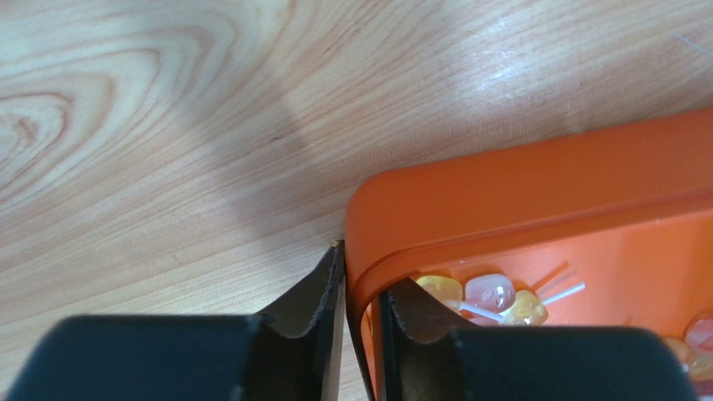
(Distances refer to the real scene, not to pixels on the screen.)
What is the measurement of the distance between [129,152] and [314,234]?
7.5 centimetres

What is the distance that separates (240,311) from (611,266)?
172 mm

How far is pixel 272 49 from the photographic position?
11.9 cm

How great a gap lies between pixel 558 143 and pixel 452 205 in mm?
53

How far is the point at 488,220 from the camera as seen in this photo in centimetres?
10.6

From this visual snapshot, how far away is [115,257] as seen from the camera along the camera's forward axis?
0.495 feet

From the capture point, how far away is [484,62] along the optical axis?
4.93 inches

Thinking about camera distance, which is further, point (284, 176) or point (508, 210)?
point (284, 176)

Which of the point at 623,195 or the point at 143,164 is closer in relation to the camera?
the point at 623,195

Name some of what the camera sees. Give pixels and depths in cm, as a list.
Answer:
- orange tray (518, 200): 11.0 cm

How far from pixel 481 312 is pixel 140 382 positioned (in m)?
0.160

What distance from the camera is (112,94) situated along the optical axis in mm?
122

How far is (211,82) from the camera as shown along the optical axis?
0.403 feet

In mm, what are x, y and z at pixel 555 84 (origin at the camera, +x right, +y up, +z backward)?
(70, 43, -130)

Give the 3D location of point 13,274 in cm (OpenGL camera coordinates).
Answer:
(-14.7, -3.0, -15.1)

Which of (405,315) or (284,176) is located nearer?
(405,315)

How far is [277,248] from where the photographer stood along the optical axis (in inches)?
6.06

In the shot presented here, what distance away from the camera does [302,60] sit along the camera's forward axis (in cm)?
12.1
